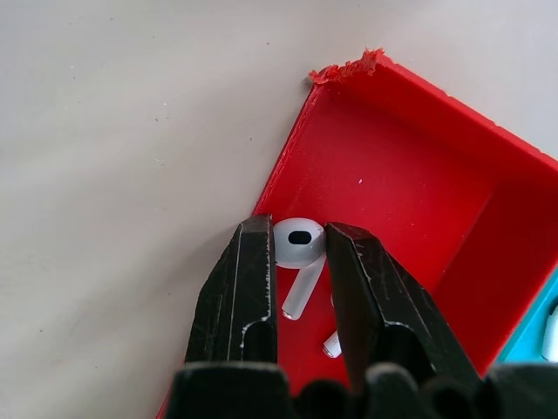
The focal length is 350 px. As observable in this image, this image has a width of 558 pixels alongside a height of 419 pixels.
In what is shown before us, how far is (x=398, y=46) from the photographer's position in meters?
0.096

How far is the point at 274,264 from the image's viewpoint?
0.076m

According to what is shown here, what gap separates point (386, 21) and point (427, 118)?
0.098ft

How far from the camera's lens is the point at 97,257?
3.90 inches

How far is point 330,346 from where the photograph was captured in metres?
0.116

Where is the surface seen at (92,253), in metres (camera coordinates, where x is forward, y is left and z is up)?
(0.099, 0.052, -0.013)

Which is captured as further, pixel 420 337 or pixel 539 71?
pixel 539 71

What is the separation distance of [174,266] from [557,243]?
0.350 feet

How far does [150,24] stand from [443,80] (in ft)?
0.272

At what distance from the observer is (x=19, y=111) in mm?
88

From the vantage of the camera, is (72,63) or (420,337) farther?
(72,63)

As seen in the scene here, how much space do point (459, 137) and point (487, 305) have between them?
5.1 centimetres

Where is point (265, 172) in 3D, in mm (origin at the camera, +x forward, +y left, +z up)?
(100, 3, 11)

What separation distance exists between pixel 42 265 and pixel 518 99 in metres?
0.150

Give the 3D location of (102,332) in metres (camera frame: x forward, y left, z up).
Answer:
(0.104, 0.052, -0.037)

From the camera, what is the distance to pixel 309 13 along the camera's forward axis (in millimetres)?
92

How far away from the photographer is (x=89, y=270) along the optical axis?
0.100 m

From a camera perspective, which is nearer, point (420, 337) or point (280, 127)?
point (420, 337)

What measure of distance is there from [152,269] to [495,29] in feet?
0.408

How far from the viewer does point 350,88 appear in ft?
0.310

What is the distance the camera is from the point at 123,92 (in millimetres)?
91
